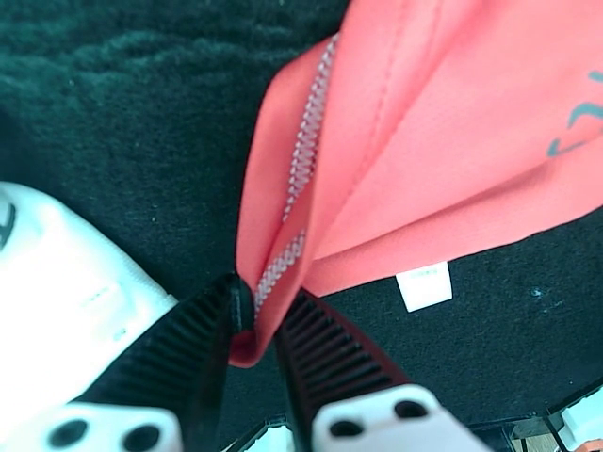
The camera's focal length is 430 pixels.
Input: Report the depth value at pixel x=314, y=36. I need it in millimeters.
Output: 111
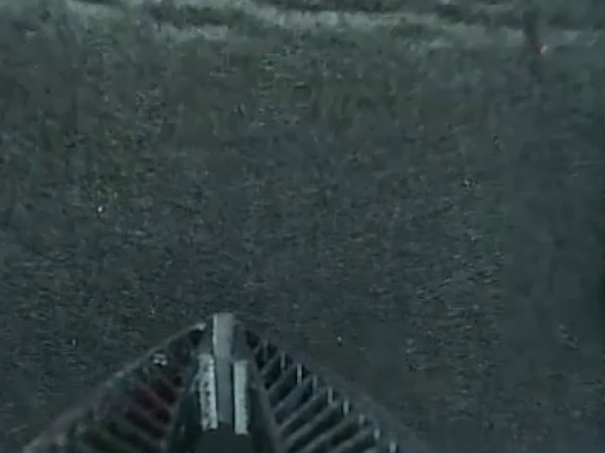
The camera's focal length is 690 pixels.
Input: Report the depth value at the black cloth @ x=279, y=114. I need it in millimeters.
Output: 180
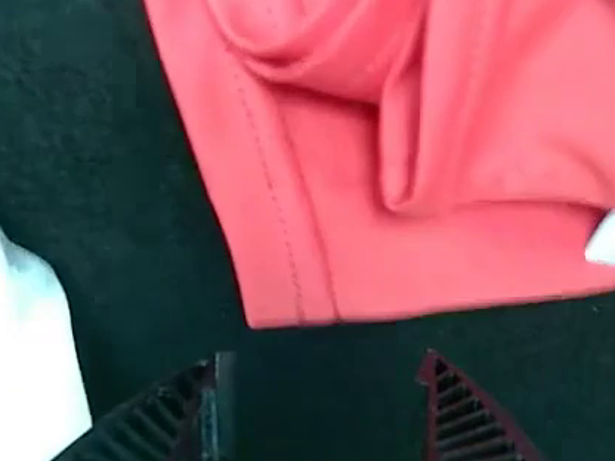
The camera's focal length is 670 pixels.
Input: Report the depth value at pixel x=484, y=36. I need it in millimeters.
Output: 133
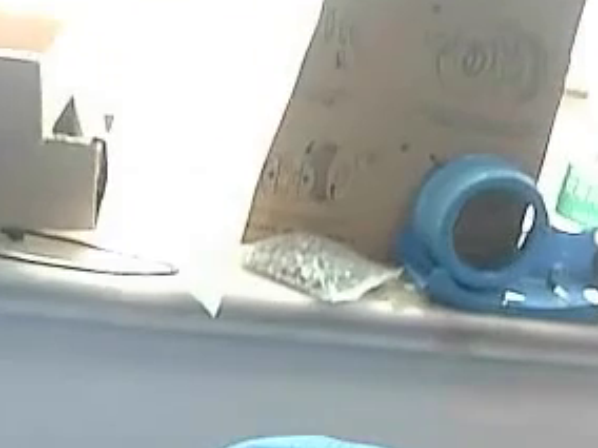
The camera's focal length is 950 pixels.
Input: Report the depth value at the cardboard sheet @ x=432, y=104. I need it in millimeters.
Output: 597
